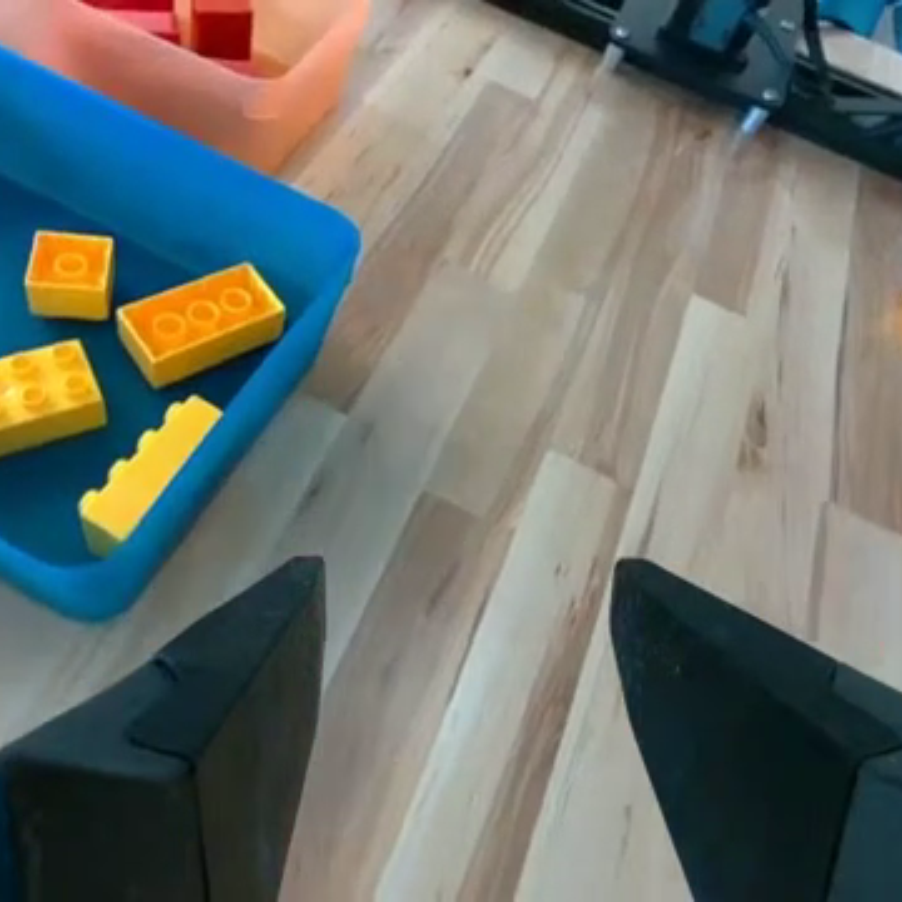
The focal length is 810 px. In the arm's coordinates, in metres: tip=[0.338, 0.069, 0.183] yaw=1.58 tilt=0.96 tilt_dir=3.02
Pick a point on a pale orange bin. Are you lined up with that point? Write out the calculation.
Pale orange bin: at (304, 73)
Spot straight below the gripper: (330, 844)
Gap right in the image ≈ -0.040 m
Gap up in the image ≈ 0.327 m
Image right, in the arm's axes = (cos(yaw), sin(yaw)) = (cos(1.58), sin(1.58)) = (-0.009, 1.000)
Image up, in the arm's axes = (-sin(yaw), cos(yaw)) = (-1.000, -0.009)
Move = gap right × image right + gap up × image up = -0.040 × (-0.009, 1.000) + 0.327 × (-1.000, -0.009) = (-0.327, -0.043) m
New position = tip + move = (0.338, 0.069) + (-0.327, -0.043) = (0.011, 0.026) m
Length of the move = √((-0.327)² + (-0.043)²) = 0.330 m
Lined up (within 0.02 m)? 0.330 ≥ 0.02, so no
